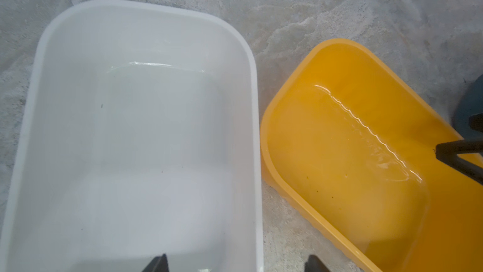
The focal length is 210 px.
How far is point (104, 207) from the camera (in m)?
0.197
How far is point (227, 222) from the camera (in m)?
0.214
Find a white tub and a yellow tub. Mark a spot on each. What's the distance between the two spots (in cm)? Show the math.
White tub: at (135, 181), depth ≈ 20.6 cm
Yellow tub: at (350, 132), depth ≈ 26.4 cm
Gap in the image plane ≈ 24.6 cm
Depth gap = 26.4 - 20.6 = 5.8 cm
Straight-line distance = √(gap in the image plane² + depth gap²) = √(24.6² + 5.8²) = 25.3 cm
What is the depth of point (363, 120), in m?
0.269
